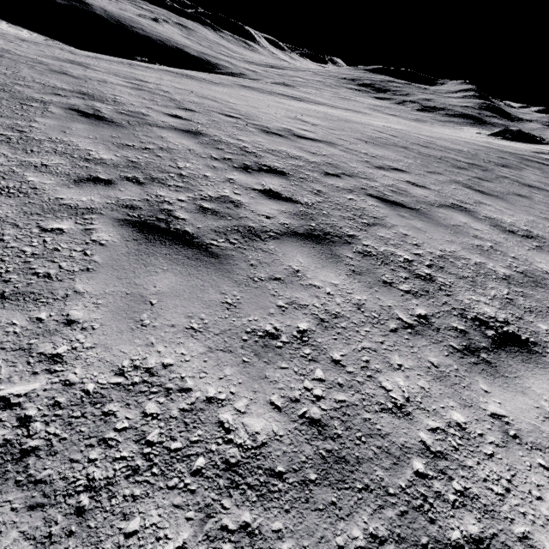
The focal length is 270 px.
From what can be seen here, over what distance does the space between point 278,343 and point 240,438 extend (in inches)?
27.6

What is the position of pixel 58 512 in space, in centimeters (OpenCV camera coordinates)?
(-90, 99, 114)

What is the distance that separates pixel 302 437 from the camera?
1.58 metres

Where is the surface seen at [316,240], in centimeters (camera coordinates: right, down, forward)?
(51, -42, 338)

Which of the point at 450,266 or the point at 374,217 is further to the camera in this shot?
the point at 374,217

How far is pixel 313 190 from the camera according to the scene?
4691mm

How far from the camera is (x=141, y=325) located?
1.91 metres

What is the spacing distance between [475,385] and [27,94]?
8.09m

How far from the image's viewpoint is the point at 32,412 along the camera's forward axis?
1386 millimetres

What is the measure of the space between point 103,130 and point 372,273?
16.1ft

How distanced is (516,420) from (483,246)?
3.25m

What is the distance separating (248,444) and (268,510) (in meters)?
0.29

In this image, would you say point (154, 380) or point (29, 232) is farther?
point (29, 232)

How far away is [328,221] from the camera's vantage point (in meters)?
3.87

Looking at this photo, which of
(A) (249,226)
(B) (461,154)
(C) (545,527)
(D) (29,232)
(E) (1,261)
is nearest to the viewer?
(C) (545,527)

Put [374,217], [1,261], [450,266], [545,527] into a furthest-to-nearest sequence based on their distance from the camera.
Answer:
[374,217], [450,266], [1,261], [545,527]

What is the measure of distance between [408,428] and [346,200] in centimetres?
368

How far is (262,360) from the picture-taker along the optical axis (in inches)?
75.2

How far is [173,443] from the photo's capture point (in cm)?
142

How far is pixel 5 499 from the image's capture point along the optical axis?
3.72 feet

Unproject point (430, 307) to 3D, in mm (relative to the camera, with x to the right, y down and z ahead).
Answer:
(1603, 340, 2826)

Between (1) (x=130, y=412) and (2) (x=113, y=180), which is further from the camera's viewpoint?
(2) (x=113, y=180)

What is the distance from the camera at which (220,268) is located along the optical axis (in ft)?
8.43
